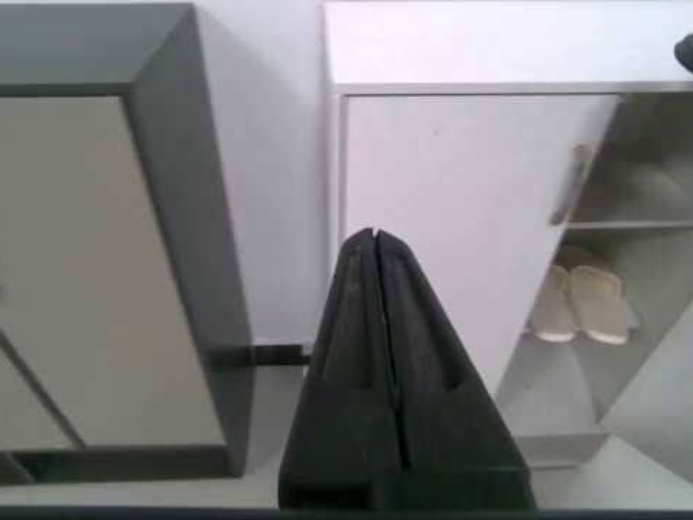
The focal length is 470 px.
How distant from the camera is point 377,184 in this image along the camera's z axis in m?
0.477

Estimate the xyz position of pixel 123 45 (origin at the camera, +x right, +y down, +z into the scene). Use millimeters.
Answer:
(-232, -223, 483)

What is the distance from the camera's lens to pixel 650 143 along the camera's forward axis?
0.745m

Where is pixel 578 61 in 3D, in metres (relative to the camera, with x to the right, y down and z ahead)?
(0.225, -0.193, 0.459)

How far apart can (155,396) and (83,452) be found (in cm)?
33.3

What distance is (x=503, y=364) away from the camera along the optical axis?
0.687 m

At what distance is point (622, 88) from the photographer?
0.430 metres

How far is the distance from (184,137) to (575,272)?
64.9cm

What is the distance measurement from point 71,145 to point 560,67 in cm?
47.2

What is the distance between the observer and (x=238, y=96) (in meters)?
0.693

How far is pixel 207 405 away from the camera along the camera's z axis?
2.405ft

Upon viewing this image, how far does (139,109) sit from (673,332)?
753 mm

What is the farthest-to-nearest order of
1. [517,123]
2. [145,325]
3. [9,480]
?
1. [9,480]
2. [145,325]
3. [517,123]

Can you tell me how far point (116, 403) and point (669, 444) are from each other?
0.900 meters

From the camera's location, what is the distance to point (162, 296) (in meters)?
0.576

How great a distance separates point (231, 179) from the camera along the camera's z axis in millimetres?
783

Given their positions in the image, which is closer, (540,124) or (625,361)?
(540,124)

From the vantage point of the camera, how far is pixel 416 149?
1.494 feet

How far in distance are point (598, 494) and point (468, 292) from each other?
2.067ft

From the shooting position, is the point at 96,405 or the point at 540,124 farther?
the point at 96,405

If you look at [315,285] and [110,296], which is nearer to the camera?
[110,296]

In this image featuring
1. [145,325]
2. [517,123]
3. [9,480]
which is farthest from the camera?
[9,480]

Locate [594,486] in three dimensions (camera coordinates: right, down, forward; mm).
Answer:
(489, 447, 922)
